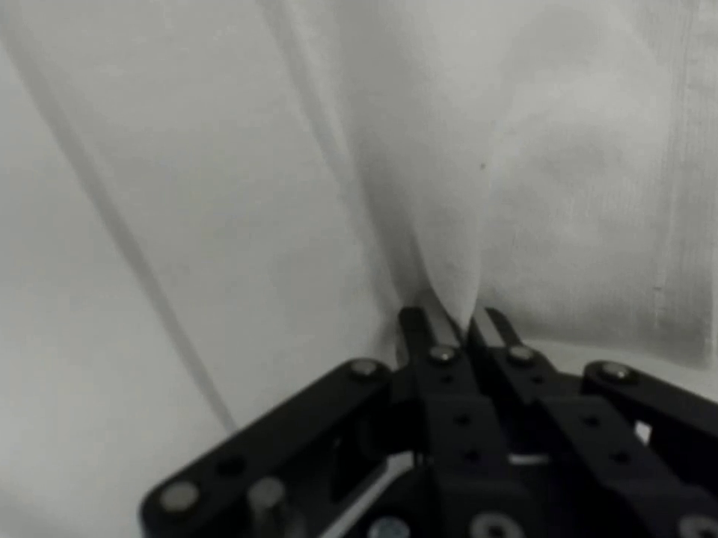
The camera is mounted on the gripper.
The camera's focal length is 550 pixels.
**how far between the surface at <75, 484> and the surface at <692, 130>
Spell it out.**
Twenty-one centimetres.

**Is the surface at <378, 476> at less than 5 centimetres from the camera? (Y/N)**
N.

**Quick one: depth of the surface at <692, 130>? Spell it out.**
Seventeen centimetres.

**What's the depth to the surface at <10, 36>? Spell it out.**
Fourteen centimetres.

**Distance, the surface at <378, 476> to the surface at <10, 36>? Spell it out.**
Fourteen centimetres.

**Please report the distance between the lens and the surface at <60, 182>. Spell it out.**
Fifteen centimetres.

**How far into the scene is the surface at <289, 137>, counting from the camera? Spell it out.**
Sixteen centimetres.

